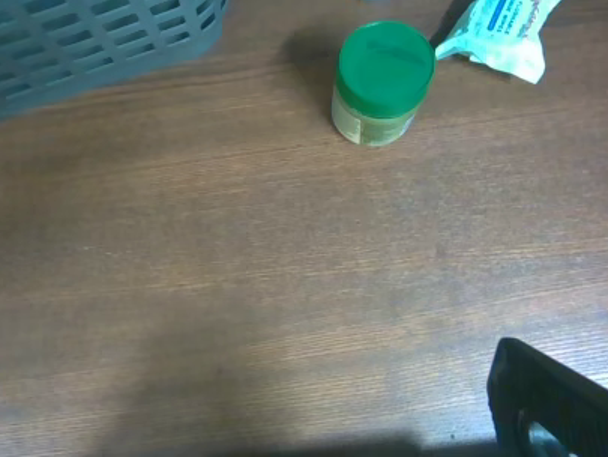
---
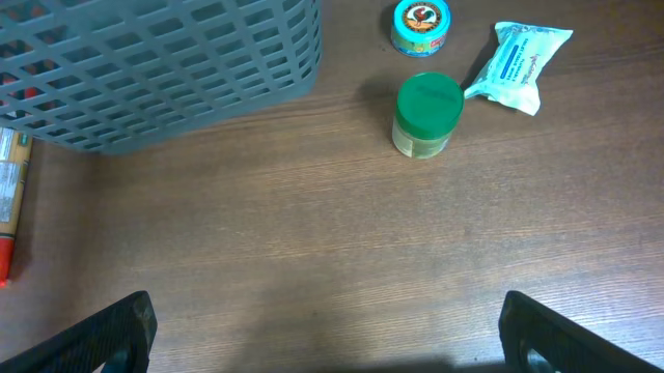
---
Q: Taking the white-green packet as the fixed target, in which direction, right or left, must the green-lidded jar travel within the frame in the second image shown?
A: right
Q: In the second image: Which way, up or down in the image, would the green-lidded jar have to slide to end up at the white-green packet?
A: up
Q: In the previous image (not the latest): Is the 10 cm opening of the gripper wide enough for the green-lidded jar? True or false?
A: True.
